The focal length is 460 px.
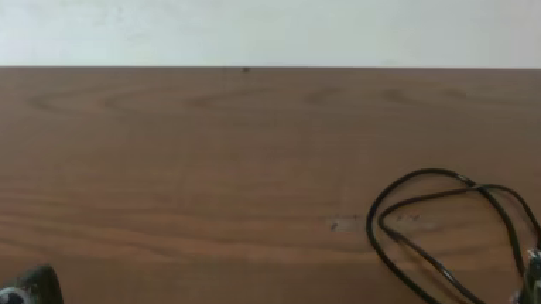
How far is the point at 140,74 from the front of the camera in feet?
1.999

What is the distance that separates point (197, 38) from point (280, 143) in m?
0.230

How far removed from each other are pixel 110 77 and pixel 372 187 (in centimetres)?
38.6

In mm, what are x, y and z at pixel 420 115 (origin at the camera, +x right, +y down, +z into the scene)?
(163, -40, 495)

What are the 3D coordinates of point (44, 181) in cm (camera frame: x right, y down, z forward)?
(-20.2, 2.6, 41.4)

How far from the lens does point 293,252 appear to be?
33.2 centimetres

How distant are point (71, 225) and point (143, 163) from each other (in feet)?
0.300

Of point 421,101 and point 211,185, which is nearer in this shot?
point 211,185

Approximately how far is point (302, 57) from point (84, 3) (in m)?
0.291

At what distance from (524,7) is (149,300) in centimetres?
53.8

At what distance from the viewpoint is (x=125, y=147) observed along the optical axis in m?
0.458

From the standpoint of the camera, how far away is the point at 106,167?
43.0cm

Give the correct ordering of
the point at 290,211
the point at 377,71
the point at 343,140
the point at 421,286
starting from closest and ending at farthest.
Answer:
the point at 421,286 → the point at 290,211 → the point at 343,140 → the point at 377,71

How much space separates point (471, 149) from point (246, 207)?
0.741 feet

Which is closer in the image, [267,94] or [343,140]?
[343,140]

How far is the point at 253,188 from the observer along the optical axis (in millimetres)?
396

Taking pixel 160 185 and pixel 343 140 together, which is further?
pixel 343 140

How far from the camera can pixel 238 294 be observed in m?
0.302

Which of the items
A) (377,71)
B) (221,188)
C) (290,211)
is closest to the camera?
(290,211)

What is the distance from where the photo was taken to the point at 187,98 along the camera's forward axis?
0.544m

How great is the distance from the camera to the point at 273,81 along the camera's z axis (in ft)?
1.888

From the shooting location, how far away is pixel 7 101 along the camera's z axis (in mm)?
556

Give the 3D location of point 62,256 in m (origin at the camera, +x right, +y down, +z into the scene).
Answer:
(-0.151, 0.076, 0.336)
